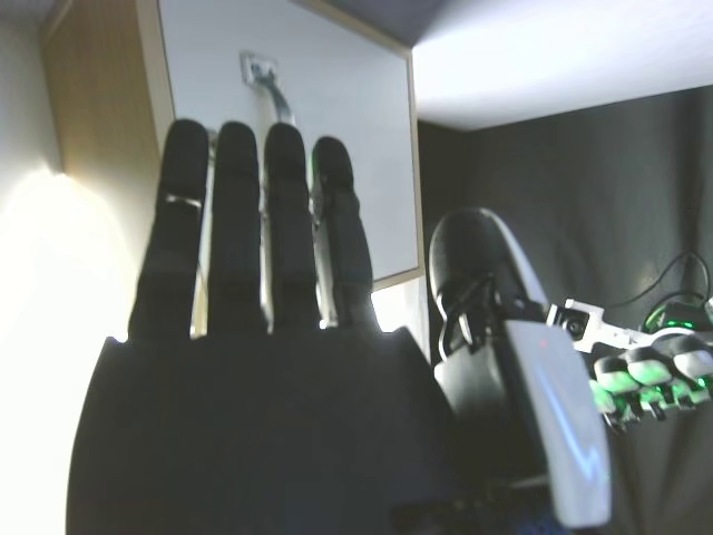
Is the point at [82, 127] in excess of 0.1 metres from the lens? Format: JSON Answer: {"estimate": true}
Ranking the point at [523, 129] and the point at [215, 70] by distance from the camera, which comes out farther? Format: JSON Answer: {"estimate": "point at [523, 129]"}
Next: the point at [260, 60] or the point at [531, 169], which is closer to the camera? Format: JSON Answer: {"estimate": "point at [260, 60]"}
